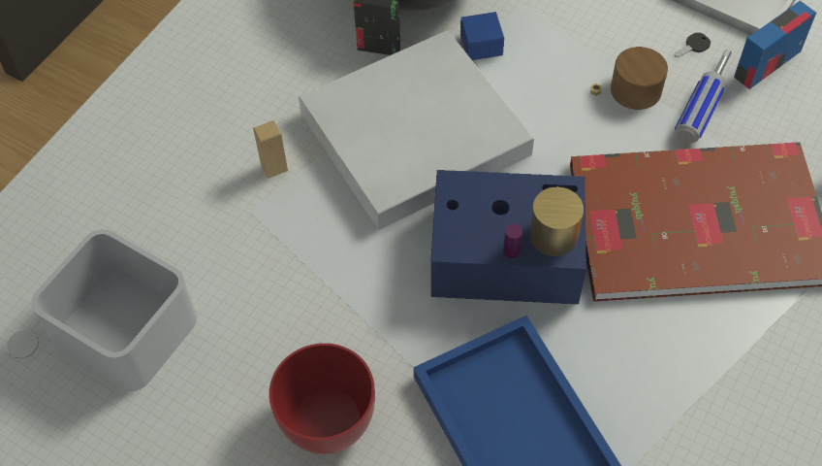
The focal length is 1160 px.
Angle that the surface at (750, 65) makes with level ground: 90°
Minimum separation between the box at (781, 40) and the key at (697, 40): 3.9 cm
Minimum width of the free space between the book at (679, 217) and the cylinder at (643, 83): 5.6 cm
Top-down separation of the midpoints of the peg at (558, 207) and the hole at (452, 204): 8.5 cm
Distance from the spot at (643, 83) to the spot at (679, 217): 13.3 cm
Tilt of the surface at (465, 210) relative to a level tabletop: 0°
